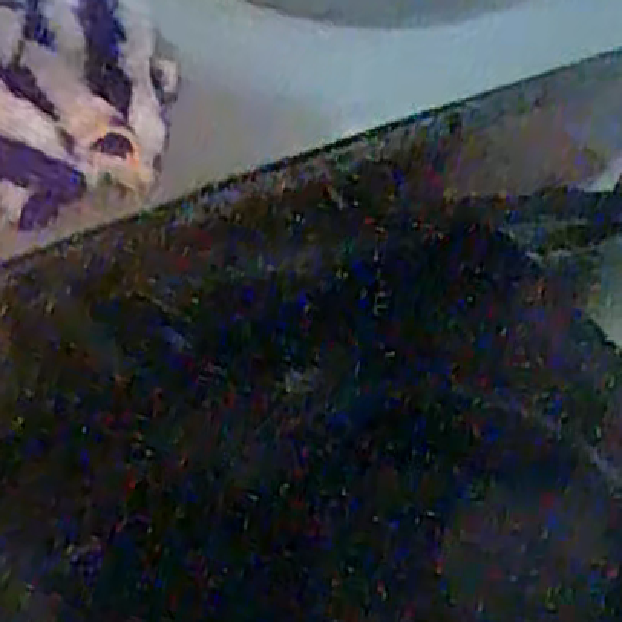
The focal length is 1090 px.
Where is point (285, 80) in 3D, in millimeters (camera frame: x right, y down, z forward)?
(-13, -118, 558)

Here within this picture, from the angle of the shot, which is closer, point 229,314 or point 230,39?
point 229,314

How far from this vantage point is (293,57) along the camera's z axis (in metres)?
0.539

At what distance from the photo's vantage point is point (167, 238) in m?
0.411

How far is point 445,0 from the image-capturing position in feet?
1.635

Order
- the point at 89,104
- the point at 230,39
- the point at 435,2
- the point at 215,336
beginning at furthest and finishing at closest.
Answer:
1. the point at 230,39
2. the point at 435,2
3. the point at 215,336
4. the point at 89,104

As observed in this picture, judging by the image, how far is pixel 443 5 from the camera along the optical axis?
499 millimetres

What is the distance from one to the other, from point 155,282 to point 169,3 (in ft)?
0.686

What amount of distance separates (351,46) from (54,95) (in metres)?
0.175

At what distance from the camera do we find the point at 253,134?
621mm

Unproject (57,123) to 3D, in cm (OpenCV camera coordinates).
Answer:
(-9.1, -6.7, 38.9)

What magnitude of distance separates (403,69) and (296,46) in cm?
5.4

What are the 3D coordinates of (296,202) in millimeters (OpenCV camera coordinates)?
(-6, -44, 443)

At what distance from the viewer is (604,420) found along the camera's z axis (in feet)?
1.578

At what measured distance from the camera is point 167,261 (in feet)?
1.354

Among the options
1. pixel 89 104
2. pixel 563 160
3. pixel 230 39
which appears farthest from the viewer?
pixel 563 160

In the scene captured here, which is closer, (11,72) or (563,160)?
(11,72)

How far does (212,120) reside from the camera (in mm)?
626

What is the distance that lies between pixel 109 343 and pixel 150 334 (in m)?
0.022

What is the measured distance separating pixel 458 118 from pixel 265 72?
0.124 m

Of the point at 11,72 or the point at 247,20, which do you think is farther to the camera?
the point at 247,20

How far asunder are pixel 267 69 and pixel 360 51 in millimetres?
61

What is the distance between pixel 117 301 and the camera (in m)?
0.428
